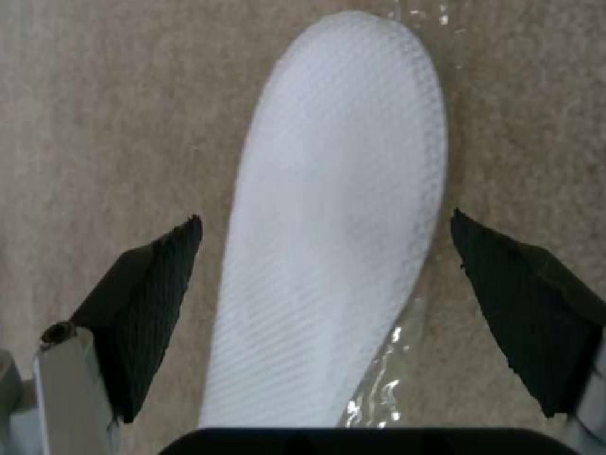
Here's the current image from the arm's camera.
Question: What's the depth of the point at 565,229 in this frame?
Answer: Approx. 12.3 cm.

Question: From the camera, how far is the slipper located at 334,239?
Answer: Approx. 14.9 cm.

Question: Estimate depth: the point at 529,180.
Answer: Approx. 12.9 cm.

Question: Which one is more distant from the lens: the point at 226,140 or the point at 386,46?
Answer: The point at 226,140.

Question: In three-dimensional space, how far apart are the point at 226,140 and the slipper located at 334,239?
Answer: Approx. 10.6 cm.

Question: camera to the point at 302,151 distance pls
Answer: Approx. 15.6 cm.

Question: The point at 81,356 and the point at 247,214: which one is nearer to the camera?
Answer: The point at 81,356.

